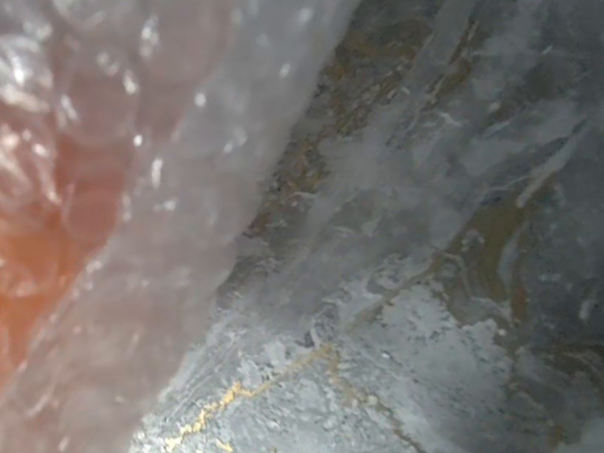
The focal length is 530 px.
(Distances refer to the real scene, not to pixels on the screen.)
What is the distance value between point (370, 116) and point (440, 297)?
0.048 m

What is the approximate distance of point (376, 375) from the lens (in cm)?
15.9

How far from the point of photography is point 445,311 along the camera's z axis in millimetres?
161

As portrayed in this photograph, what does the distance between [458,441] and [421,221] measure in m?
0.057

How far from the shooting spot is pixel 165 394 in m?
0.149

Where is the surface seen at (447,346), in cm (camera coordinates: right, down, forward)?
(3.5, 3.0, 16.2)

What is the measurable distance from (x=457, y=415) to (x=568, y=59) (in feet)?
0.283

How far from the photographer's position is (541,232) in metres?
0.163

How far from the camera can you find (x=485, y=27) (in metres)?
0.156

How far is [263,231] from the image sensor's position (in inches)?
5.92

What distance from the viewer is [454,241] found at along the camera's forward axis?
15.9 centimetres

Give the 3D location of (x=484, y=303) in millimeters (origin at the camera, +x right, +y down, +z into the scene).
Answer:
(43, 19, 162)

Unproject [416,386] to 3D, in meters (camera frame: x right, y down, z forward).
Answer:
(0.028, 0.041, 0.161)

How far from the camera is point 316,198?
152mm

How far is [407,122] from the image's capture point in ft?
0.507

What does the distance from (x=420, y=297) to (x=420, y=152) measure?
35 millimetres

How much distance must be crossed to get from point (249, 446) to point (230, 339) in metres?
0.030

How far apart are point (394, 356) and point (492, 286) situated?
2.9 centimetres
